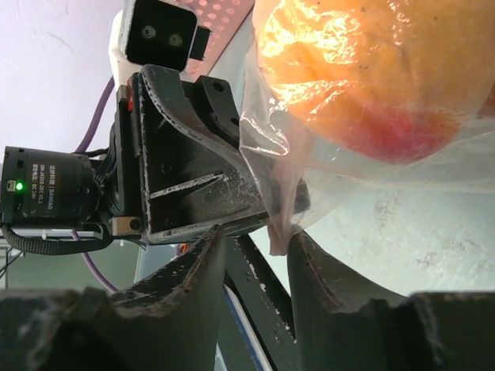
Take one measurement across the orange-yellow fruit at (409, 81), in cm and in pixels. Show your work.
Actual size ~ 6.9 cm
Endpoints: (266, 81), (493, 81)
Size in pixels = 493 - 266 = 227 px
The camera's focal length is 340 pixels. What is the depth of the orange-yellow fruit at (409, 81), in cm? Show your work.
Distance from the camera = focal length * actual size / size in pixels = 340 * 6.9 / 227 = 10.3 cm
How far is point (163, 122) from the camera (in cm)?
18.4
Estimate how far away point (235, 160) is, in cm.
14.6
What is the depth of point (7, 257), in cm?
72.2
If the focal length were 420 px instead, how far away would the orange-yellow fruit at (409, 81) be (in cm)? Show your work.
Distance from the camera = focal length * actual size / size in pixels = 420 * 6.9 / 227 = 12.8 cm
